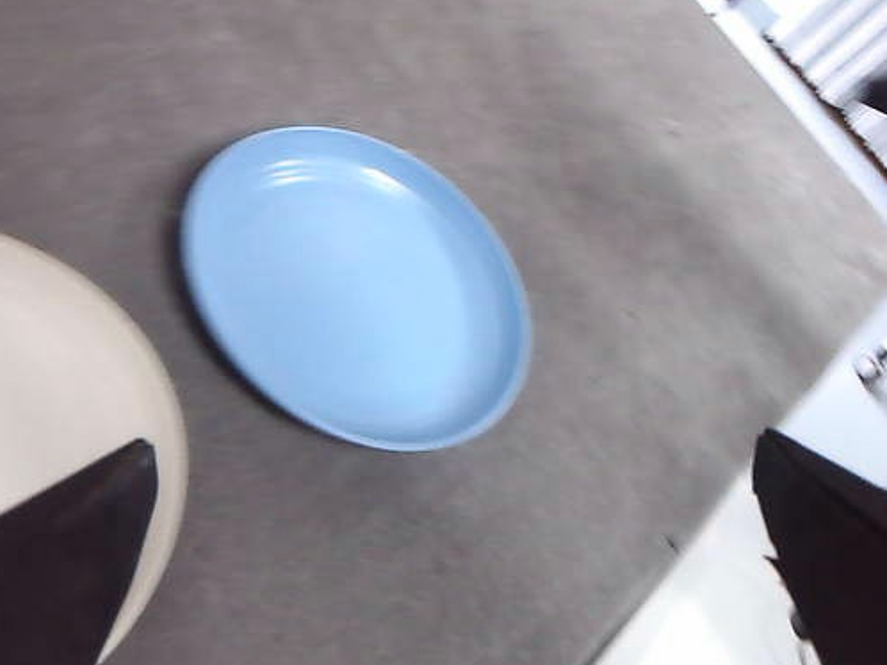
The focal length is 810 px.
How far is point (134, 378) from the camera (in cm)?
34.8
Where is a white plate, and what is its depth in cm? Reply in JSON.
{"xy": [20, 377], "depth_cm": 33.1}
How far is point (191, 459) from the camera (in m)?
0.353
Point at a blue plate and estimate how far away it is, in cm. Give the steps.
Location: (357, 287)
Opposite edges: (196, 180), (516, 394)
Size in the image = √((516 − 196)² + (394 − 180)²) = 385 px
Physical size ≈ 20.1 cm
Depth = focal length × physical size ÷ size in the image = 810 × 20.1 ÷ 385 = 42.3 cm
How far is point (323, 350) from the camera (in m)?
0.413
